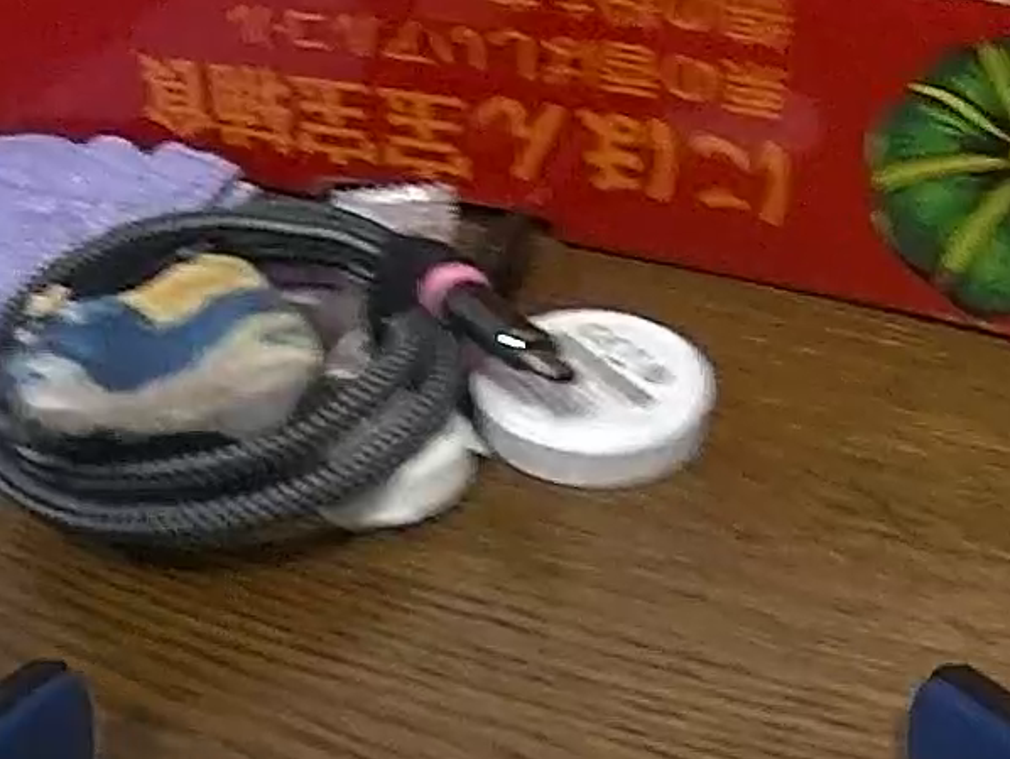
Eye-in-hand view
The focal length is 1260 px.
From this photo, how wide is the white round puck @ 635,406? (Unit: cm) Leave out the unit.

4.1

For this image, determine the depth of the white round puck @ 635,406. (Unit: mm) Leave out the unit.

211

